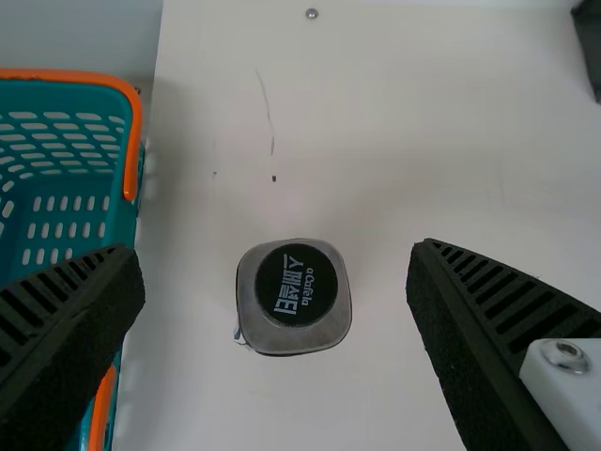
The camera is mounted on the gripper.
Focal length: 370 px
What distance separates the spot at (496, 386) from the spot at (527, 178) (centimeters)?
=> ~37 centimeters.
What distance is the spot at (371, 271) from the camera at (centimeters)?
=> ~34 centimeters.
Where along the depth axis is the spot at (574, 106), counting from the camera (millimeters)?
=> ~397 millimeters.
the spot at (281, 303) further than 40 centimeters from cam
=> No.
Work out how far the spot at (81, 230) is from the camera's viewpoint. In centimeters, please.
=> ~48 centimeters.
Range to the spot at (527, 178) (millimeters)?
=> ~371 millimeters.
